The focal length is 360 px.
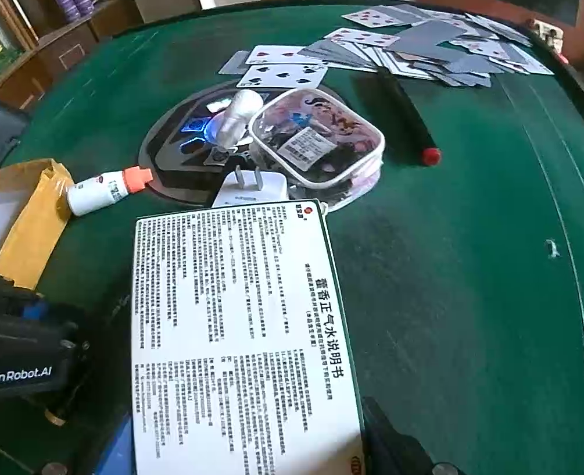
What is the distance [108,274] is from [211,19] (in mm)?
528

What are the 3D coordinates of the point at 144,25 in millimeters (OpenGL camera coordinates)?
(-275, 448, -595)

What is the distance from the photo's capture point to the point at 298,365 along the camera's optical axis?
0.10m

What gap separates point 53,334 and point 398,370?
0.524ft

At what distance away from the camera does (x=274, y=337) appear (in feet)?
0.34

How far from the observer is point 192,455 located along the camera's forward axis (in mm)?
82

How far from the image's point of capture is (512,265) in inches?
7.65

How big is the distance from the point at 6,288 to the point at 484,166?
0.33 m

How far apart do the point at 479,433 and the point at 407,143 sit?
210mm

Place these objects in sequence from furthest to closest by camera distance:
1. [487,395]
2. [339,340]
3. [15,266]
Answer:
[15,266] → [487,395] → [339,340]

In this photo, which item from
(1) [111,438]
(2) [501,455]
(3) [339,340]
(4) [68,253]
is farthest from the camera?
(4) [68,253]

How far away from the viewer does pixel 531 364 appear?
0.513 ft

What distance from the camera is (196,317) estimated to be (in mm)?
105

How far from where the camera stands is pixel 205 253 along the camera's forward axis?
0.384ft

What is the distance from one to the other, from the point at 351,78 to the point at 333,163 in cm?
17.2

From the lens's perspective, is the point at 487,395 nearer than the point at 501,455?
No

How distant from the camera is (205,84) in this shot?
1.217 feet

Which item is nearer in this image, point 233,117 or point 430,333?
point 430,333

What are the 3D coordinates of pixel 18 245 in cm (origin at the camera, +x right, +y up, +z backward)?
(-19.8, 0.4, -20.8)

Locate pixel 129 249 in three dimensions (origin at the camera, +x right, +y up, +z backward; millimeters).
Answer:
(-114, -6, -235)

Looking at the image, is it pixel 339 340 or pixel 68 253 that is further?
pixel 68 253

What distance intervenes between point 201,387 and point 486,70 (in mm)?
426

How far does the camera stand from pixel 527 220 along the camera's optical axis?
21.4 cm
